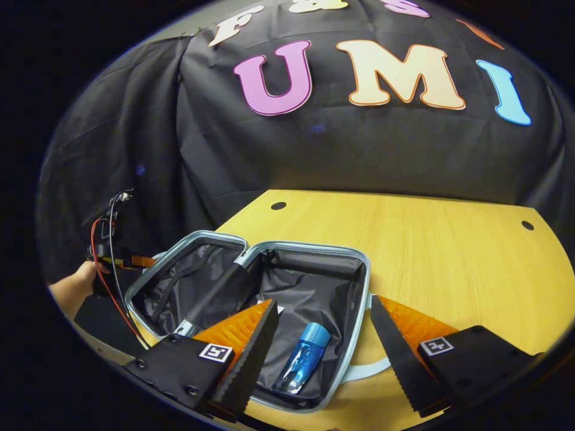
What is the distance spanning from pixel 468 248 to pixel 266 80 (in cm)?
84.1

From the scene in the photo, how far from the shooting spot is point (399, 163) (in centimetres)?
51.5

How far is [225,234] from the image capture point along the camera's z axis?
1.478 ft

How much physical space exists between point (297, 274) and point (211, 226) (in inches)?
30.73

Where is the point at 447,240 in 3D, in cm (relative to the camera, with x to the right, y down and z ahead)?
(38.8, 6.8, 34.8)

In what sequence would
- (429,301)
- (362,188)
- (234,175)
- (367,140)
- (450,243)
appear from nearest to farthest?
(429,301), (450,243), (367,140), (362,188), (234,175)

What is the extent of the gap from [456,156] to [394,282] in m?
0.505

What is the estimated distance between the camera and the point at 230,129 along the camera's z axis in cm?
68.0

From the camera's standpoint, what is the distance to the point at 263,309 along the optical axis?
12.9cm

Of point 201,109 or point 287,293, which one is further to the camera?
point 201,109

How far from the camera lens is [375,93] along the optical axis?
1.389 feet

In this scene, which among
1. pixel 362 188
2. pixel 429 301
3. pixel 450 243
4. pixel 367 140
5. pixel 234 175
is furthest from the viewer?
pixel 234 175

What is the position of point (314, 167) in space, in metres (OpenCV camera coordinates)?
(0.090, -0.190, 0.644)

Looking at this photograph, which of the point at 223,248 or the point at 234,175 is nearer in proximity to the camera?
the point at 223,248

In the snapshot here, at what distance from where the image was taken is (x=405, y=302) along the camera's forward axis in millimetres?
254

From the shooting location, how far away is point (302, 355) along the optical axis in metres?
0.197

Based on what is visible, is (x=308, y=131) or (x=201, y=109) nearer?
(x=308, y=131)

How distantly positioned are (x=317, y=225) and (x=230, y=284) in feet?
0.989

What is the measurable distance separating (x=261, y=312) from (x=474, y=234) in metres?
0.551

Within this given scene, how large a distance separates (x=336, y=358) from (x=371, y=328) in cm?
8.0

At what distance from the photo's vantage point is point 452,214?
1.403 feet

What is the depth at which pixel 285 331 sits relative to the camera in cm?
25.7

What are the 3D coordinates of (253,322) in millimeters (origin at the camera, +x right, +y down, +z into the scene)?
(-26, 80, 109)
